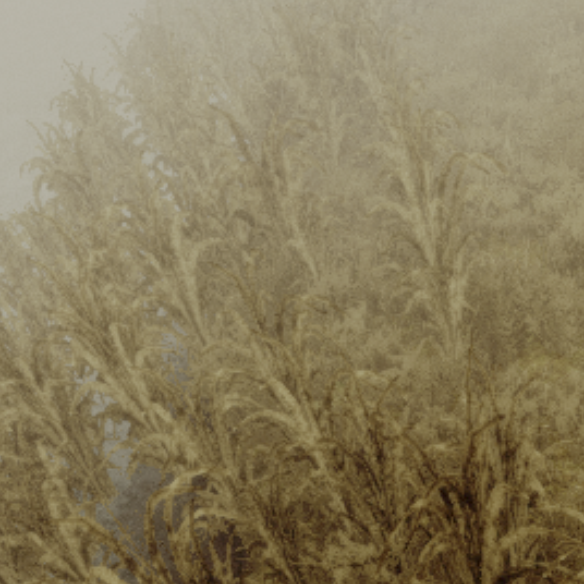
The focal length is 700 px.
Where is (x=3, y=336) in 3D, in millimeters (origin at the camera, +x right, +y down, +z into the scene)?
(-2598, 436, 6218)

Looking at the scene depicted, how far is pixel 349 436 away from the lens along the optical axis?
13.3 feet

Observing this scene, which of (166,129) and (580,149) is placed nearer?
(580,149)

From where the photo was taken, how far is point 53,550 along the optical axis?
4165 millimetres

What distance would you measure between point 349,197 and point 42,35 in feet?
91.3

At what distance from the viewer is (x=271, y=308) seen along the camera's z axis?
23.1 ft

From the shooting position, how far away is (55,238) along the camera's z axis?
8.45 m

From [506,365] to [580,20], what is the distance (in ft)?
24.4

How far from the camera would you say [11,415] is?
5006 mm

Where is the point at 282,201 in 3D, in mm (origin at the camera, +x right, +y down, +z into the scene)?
(-106, -757, 6832)

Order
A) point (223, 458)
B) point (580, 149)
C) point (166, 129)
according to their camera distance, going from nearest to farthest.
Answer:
point (223, 458) < point (580, 149) < point (166, 129)

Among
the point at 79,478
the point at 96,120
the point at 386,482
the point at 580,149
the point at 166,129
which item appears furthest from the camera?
the point at 96,120

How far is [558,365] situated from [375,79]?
4540 mm

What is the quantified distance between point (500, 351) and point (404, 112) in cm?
244

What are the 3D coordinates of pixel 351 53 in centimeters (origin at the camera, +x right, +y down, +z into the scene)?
(74, -288, 988)

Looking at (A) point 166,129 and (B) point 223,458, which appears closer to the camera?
(B) point 223,458

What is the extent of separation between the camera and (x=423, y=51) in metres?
12.0

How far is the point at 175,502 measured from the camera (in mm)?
5427

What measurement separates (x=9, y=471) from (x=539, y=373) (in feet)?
13.4

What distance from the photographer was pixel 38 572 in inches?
194

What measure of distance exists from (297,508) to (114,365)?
5.54 feet

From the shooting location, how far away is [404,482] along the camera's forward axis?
3644 millimetres
